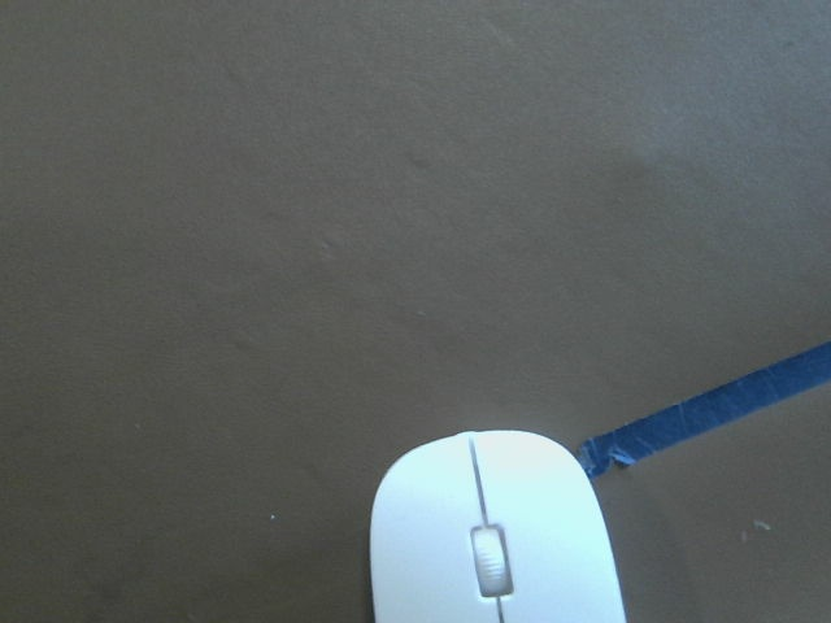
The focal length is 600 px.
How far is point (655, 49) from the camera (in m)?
0.16
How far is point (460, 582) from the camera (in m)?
0.14
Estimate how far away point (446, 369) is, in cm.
16.0
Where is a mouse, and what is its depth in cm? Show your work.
Pixel: (488, 532)
Edges: (370, 526), (605, 526)
Span in the image = 605 - 370 = 235 px
Physical span ≈ 5.4 cm
Depth = focal length * physical span / span in the image = 600 * 5.4 / 235 = 13.8 cm
